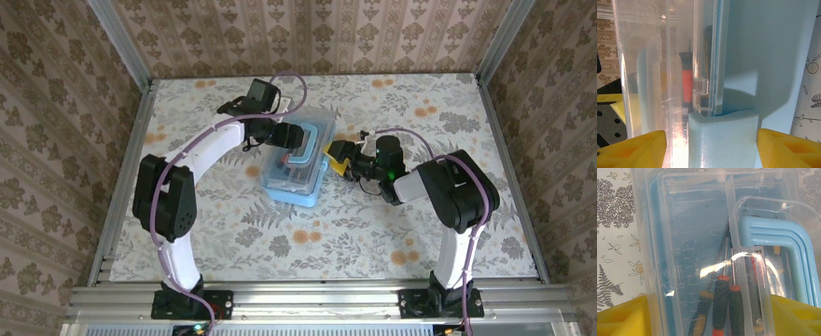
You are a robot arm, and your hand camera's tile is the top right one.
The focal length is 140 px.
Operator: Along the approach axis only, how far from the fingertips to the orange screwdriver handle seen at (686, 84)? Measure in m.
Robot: 0.014 metres
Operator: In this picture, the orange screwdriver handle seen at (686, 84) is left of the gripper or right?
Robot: left
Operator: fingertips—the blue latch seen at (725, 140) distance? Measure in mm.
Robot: 13 millimetres
